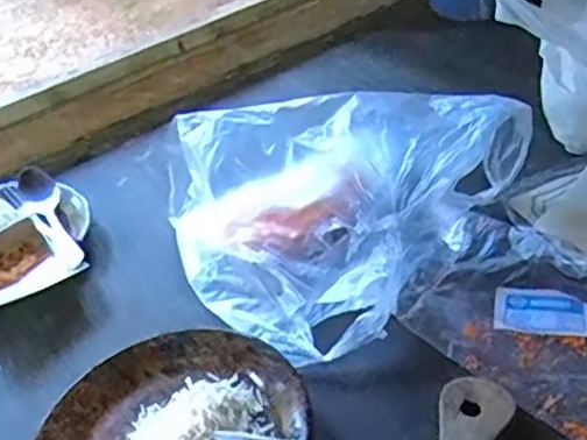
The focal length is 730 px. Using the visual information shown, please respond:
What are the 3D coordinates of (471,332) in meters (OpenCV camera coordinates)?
(0.132, 0.083, 0.532)

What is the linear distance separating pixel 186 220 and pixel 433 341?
0.267 metres

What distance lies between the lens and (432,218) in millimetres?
617

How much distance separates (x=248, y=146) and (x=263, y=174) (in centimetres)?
2.8

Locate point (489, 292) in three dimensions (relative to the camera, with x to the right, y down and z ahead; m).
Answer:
(0.155, 0.057, 0.564)

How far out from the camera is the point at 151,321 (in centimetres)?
61.3

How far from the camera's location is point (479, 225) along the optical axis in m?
0.615

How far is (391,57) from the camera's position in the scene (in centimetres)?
90.9

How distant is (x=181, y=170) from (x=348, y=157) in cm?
17.0

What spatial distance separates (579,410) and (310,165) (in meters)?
0.287

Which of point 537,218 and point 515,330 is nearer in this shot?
point 515,330

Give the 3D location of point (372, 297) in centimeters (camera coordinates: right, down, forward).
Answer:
(5.9, 5.8, 54.1)

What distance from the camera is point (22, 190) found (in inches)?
29.30

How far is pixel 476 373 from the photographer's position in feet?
1.679

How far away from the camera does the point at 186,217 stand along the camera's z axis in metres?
0.688

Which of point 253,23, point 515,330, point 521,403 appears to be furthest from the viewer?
point 253,23

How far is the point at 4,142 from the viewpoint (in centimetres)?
81.1

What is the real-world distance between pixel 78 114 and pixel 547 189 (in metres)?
0.515

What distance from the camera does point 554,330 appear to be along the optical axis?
20.68 inches

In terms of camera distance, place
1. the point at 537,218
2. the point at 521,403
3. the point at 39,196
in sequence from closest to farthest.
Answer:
the point at 521,403, the point at 537,218, the point at 39,196

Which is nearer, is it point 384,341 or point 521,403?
point 521,403

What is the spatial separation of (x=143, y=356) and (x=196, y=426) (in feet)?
0.307

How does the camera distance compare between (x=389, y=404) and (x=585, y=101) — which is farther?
(x=585, y=101)
